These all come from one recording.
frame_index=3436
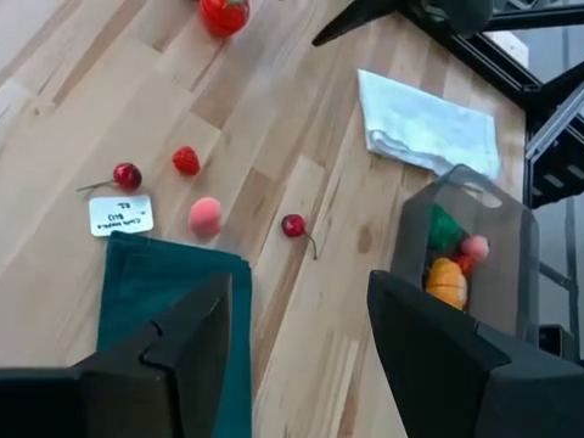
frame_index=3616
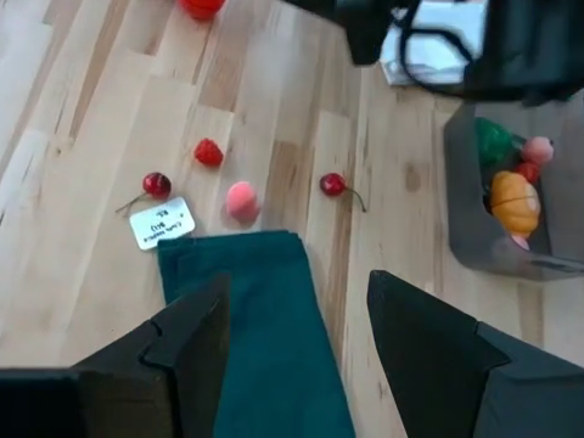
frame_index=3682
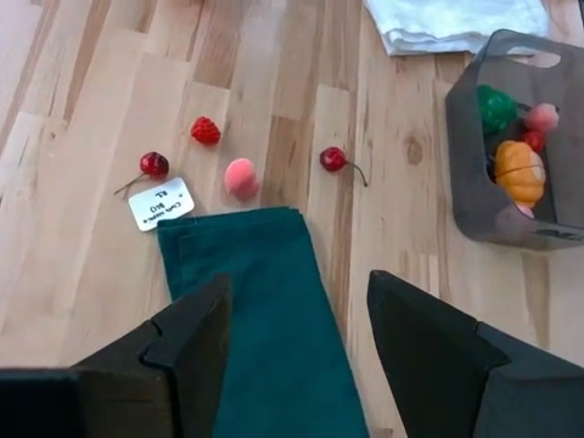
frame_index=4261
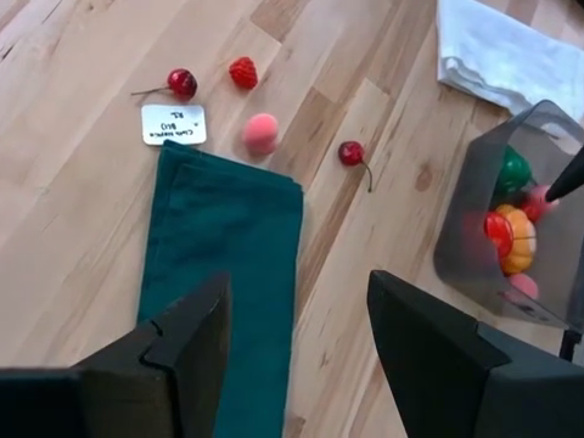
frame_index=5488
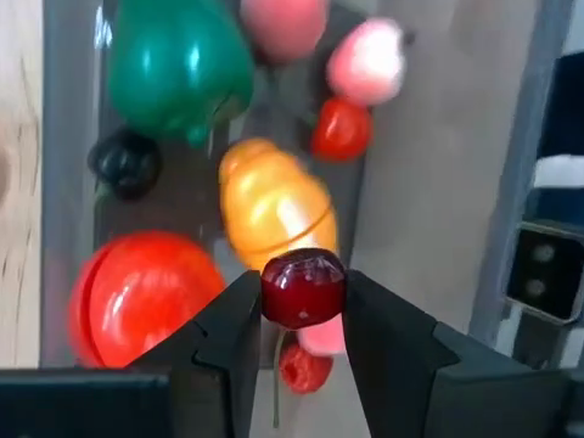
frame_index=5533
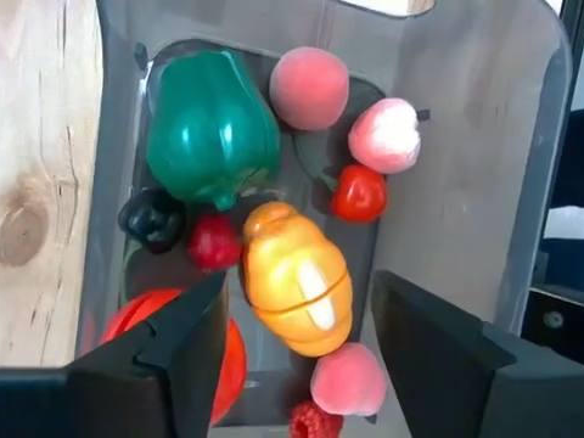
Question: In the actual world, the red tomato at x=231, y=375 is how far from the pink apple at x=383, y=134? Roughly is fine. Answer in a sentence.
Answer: The distance separating the red tomato at x=231, y=375 and the pink apple at x=383, y=134 is roughly 11 cm.

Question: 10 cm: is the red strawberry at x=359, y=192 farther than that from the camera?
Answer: yep

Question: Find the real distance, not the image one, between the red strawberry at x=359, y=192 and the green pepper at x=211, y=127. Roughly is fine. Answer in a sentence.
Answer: A straight line from the red strawberry at x=359, y=192 to the green pepper at x=211, y=127 would be 8 cm long.

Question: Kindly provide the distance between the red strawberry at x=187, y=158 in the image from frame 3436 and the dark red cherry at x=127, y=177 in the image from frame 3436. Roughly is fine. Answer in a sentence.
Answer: The distance from the red strawberry at x=187, y=158 in the image from frame 3436 to the dark red cherry at x=127, y=177 in the image from frame 3436 is 6 cm.

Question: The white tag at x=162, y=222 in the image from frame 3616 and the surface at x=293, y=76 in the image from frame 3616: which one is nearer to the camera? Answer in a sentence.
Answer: Of the white tag at x=162, y=222 in the image from frame 3616 and the surface at x=293, y=76 in the image from frame 3616, nearest the camera position is the white tag at x=162, y=222 in the image from frame 3616.

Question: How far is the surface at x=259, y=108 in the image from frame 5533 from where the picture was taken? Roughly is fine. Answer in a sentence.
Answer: Judging by eye, the surface at x=259, y=108 in the image from frame 5533 is 14 cm from the camera.

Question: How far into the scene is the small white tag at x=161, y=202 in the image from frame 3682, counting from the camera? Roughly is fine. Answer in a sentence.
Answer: The depth of the small white tag at x=161, y=202 in the image from frame 3682 is 33 cm.

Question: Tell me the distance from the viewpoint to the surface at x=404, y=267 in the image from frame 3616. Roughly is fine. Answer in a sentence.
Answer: The camera sees the surface at x=404, y=267 in the image from frame 3616 at a depth of 39 cm.

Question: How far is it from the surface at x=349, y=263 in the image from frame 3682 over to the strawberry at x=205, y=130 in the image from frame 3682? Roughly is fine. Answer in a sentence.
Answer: The 3D distance between the surface at x=349, y=263 in the image from frame 3682 and the strawberry at x=205, y=130 in the image from frame 3682 comes to 18 cm.

